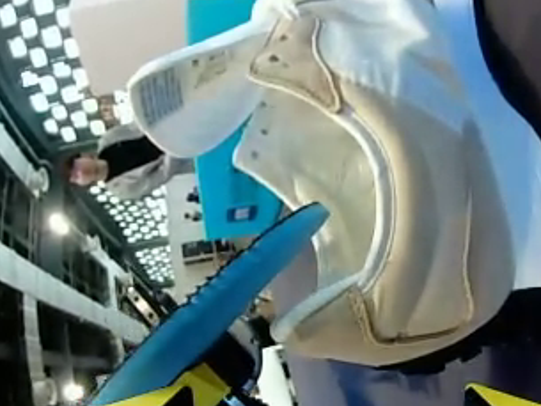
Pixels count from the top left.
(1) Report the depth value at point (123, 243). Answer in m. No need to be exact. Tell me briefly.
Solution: The distance from the camera to point (123, 243) is 7.78 m.
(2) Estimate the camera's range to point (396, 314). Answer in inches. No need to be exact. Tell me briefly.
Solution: From the viewpoint of this photo, point (396, 314) is 4 in away.
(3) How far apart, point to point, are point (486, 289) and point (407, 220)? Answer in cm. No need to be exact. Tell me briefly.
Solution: Going straight from point (486, 289) to point (407, 220) covers 4 cm.
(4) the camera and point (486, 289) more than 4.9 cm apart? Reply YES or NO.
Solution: YES.
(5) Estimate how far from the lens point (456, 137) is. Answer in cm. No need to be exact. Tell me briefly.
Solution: Point (456, 137) appears at a camera distance of 12 cm.
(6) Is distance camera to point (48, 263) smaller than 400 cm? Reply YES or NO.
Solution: NO.
